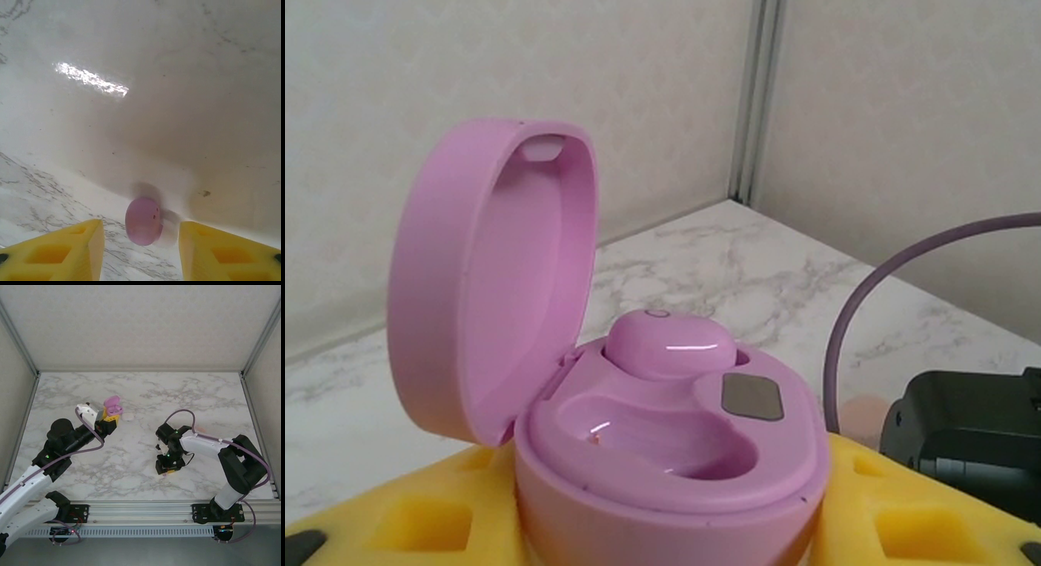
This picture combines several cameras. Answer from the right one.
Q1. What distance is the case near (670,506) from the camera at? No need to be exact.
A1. 63 mm

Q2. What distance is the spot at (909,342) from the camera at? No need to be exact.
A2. 643 mm

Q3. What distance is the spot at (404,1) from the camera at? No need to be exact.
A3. 507 mm

